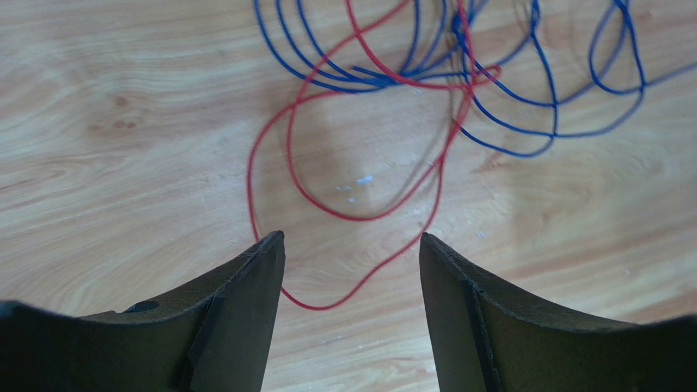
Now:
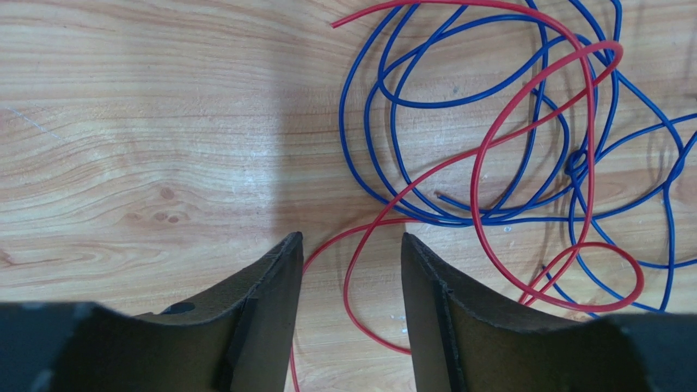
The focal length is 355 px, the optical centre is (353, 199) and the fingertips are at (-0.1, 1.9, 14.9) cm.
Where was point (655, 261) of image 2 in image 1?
[544, 101]
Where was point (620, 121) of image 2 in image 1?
out of view
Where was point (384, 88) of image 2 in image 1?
out of view
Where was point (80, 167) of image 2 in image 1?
[38, 87]
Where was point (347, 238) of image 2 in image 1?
[284, 119]
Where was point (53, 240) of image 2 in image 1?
[24, 161]
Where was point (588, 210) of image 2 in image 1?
[478, 64]
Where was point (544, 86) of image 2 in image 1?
out of view
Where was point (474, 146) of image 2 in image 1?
[372, 22]
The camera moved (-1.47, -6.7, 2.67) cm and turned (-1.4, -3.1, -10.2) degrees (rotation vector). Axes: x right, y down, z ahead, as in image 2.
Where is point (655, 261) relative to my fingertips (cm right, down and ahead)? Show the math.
Match in image 1: (544, 101)
Lens distortion: small
Without the rotation = (544, 101) rotated by (1.4, 3.1, 10.2) degrees = (587, 127)
Parallax in y = 127 - 261 = -134 px
Pixels from centre = 127 - 199 = -72 px
Depth = (focal length × move down - pixels from centre × move ahead) / parallax = (355 × (-6.7) - (-72) × 2.67) / (-134) = (-2378.5 - (-192.24)) / (-134) = -2186.26 / (-134) = 16.3 cm
Right of the camera ≈ 14.1 cm
Down from the camera ≈ 2.9 cm
From the fingertips = (right, down, depth) - fingertips = (14.1, 2.9, 16.3) - (-0.1, 1.9, 14.9) = (14.2, 1.0, 1.4) cm
Between the fingers? no
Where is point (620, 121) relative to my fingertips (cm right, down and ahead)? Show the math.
Match in image 1: out of view, so can't triangulate
Estimated depth ≈ 14.4 cm
Right of the camera ≈ 11.0 cm
Down from the camera ≈ -3.2 cm
From the fingertips = (right, down, depth) - fingertips = (11.0, -3.2, 14.4) - (-0.1, 1.9, 14.9) = (11.1, -5.1, -0.5) cm
Between the fingers? no
